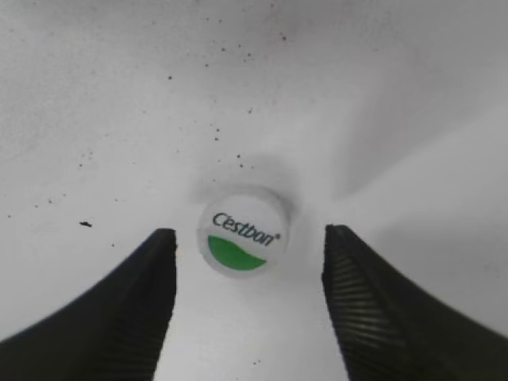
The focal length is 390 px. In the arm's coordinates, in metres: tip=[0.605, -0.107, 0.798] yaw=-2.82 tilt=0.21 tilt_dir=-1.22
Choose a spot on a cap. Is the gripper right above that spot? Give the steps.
Cap: at (242, 230)
Spot straight below the gripper: (251, 245)
Gap right in the picture ~ -0.003 m
Gap up in the picture ~ 0.005 m
Picture right, in the arm's axes = (cos(yaw), sin(yaw)) = (cos(-2.82), sin(-2.82)) = (-0.949, -0.316)
Picture up, in the arm's axes = (-sin(yaw), cos(yaw)) = (0.316, -0.949)
Move = gap right * picture right + gap up * picture up = -0.003 * (-0.949, -0.316) + 0.005 * (0.316, -0.949) = (0.004, -0.004) m
Goal = tip + move = (0.605, -0.107) + (0.004, -0.004) = (0.609, -0.111) m
Distance to move = sqrt(0.004**2 + (-0.004)**2) = 0.006 m
Lined up (within 0.02 m)? 0.006 < 0.02, so yes
